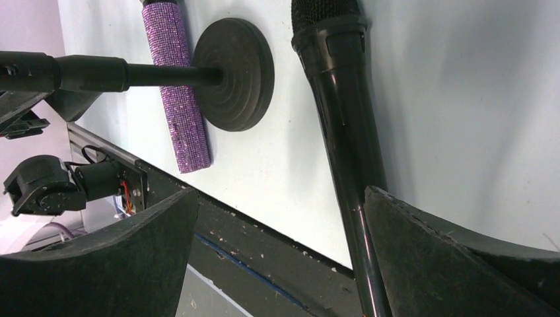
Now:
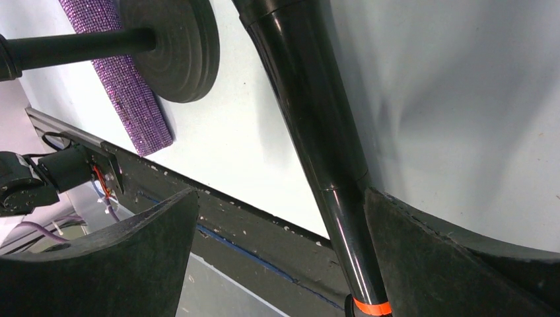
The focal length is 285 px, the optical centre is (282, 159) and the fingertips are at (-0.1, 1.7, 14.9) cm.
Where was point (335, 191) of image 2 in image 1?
[361, 212]
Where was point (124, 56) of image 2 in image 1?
[188, 87]
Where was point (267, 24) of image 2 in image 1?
[325, 77]
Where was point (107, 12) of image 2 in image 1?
[183, 53]
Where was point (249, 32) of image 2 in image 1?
[311, 81]
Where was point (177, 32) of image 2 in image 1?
[242, 74]
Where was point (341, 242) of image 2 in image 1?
[359, 261]
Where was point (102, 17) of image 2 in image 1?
[179, 56]
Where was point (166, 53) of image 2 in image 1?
[228, 89]
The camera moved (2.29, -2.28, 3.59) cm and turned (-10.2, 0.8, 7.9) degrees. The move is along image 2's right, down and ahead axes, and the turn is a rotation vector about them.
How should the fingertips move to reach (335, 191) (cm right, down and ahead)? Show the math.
Same point in image 1: (361, 212)
Lens distortion: small
With the camera's turn undone = (361, 212) rotated by (10.2, -0.8, -7.9) degrees = (359, 150)
Disparity in y = 150 - 191 = -41 px
Pixels from centre = 150 - 159 = -9 px
Depth = (focal length · move down - pixels from centre · move ahead) / disparity = (285 · (-2.28) - (-9) · 3.59) / (-41) = (-649.8 - (-32.31)) / (-41) = -617.49 / (-41) = 15.1 cm
Right of the camera = (x - centre x) · depth / focal length = (335 - 282) · 15.1 / 285 = 2.8 cm
Down from the camera = (y - centre y) · depth / focal length = (191 - 159) · 15.1 / 285 = 1.7 cm
Offset = (right, down, depth) - fingertips = (2.8, 1.7, 15.1) - (-0.1, 1.7, 14.9) = (2.9, 0.0, 0.2) cm
Is that point where the fingertips would close? maybe
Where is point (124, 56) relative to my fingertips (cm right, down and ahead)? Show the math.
Same point in image 1: (188, 87)
Lens distortion: small
With the camera's turn undone = (188, 87) rotated by (10.2, -0.8, -7.9) degrees = (165, 45)
Disparity in x = 165 - 124 = 41 px
Pixels from centre = 165 - 282 = -117 px
Depth = (focal length · move right - pixels from centre · move ahead) / disparity = (285 · 2.29 - (-117) · 3.59) / 41 = (652.65 - (-420.03)) / 41 = 1072.68 / 41 = 26.2 cm
Right of the camera ≈ -14.7 cm
Down from the camera ≈ -9.6 cm
Offset = (right, down, depth) - fingertips = (-14.7, -9.6, 26.2) - (-0.1, 1.7, 14.9) = (-14.6, -11.3, 11.3) cm
Is that point where the fingertips would close? no
